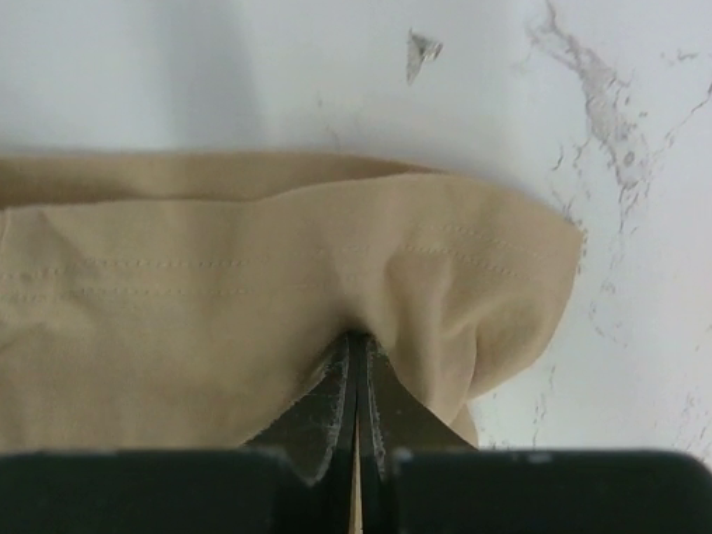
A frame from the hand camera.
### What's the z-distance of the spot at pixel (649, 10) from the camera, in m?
0.162 m

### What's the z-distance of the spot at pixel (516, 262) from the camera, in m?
0.162 m

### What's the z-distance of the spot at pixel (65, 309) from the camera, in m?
0.127 m

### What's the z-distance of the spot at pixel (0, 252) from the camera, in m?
0.120 m

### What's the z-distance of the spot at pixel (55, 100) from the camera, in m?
0.117 m

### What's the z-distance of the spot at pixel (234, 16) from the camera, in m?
0.124 m

